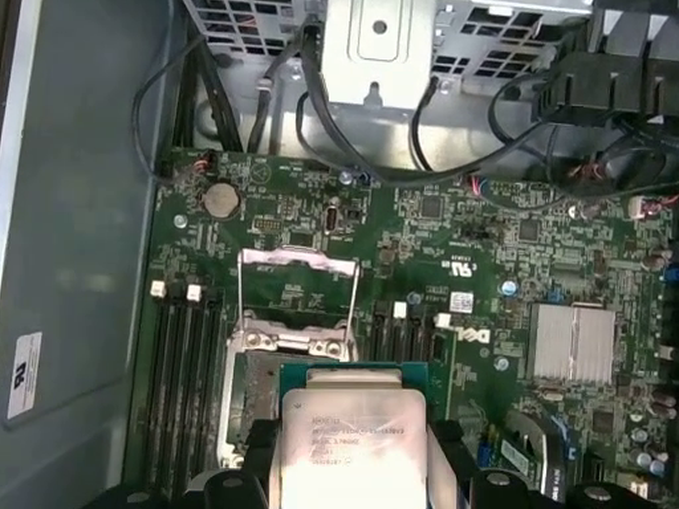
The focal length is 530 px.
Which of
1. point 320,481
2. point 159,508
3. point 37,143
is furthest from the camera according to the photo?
point 37,143

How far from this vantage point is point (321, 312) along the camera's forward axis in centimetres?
30.6

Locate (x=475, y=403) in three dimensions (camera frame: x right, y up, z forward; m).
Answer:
(0.078, -0.085, 0.306)

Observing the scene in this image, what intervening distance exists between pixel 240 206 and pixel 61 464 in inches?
6.24

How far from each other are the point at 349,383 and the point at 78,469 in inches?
6.80

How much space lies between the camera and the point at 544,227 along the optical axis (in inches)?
12.21

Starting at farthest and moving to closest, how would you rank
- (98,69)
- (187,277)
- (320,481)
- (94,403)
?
(187,277), (94,403), (98,69), (320,481)

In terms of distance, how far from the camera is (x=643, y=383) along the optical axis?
0.308 m

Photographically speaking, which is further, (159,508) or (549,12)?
(549,12)

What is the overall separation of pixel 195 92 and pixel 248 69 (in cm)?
3.6

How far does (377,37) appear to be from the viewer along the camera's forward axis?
23.0 centimetres

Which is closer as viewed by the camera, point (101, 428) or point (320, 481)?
point (320, 481)

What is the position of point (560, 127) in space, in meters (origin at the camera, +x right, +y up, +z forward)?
(0.131, 0.075, 0.313)

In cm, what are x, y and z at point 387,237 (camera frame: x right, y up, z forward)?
(2.8, 1.0, 30.9)

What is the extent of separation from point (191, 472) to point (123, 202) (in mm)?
157

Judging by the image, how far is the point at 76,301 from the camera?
230 millimetres

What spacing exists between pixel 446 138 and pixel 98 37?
20.0cm

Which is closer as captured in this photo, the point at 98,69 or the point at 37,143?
the point at 37,143

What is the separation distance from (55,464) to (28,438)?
0.104 ft

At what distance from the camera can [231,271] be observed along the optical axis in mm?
307

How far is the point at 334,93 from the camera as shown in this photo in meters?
0.228

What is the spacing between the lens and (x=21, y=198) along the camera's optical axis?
179 millimetres

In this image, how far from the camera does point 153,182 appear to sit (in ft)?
0.996
